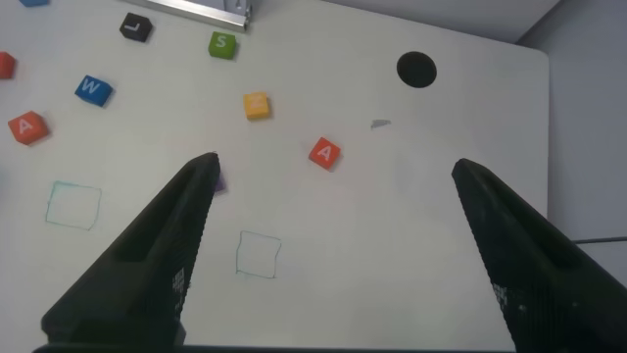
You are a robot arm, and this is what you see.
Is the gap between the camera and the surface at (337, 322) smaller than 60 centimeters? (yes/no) yes
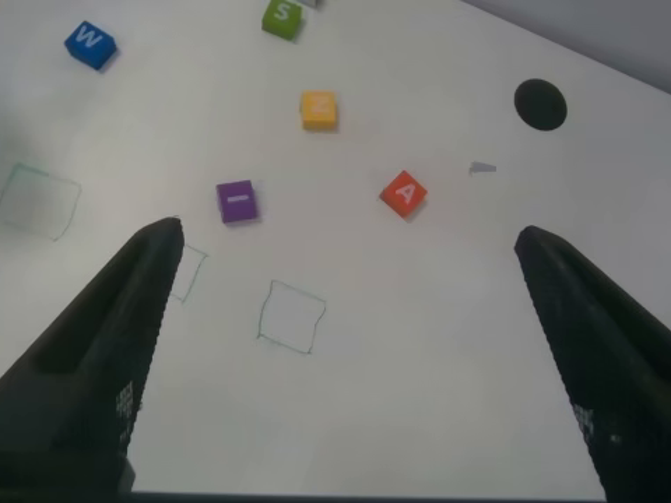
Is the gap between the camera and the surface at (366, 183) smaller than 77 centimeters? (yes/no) yes
